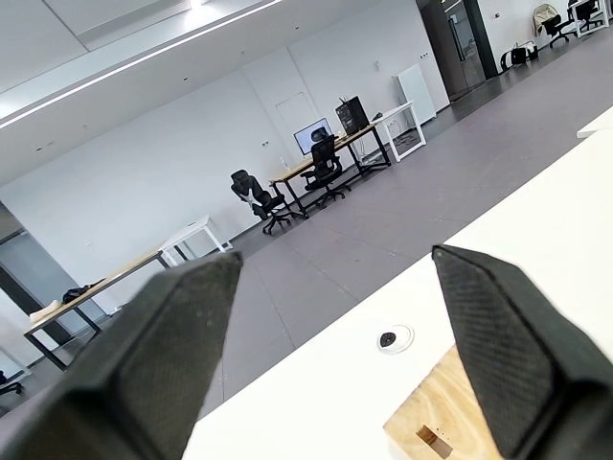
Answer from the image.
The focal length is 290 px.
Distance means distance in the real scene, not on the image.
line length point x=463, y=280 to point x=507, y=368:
0.024 m
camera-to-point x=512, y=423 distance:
0.060 m
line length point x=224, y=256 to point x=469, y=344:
0.074 m
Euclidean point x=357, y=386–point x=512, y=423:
0.367 m
